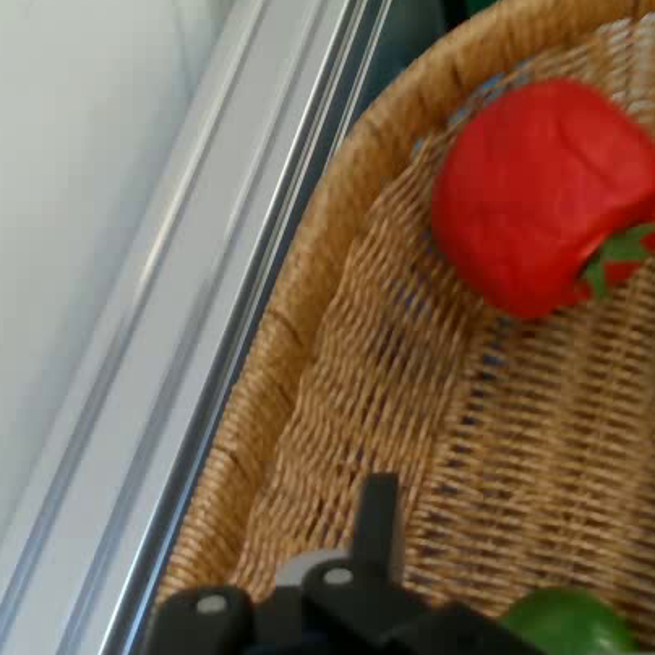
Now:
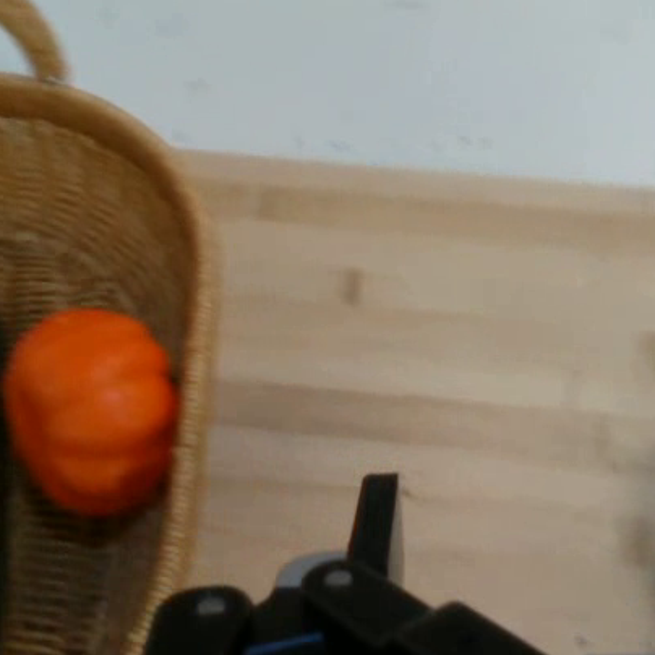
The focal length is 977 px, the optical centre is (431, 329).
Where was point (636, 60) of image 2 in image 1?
out of view
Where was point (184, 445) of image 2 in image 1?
out of view
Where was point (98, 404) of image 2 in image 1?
out of view
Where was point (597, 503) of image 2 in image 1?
out of view
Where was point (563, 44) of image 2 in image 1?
out of view
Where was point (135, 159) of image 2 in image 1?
out of view
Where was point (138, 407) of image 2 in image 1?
out of view
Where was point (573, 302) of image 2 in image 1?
out of view
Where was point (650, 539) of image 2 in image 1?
out of view
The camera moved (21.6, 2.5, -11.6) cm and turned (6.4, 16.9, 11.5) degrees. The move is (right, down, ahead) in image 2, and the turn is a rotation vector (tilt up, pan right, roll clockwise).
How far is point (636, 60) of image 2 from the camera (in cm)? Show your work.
Match in image 1: out of view, so can't triangulate
Depth by eye ≈ 59.2 cm
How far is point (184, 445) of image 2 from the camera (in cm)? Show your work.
Match in image 1: out of view, so can't triangulate
Depth by eye ≈ 36.4 cm
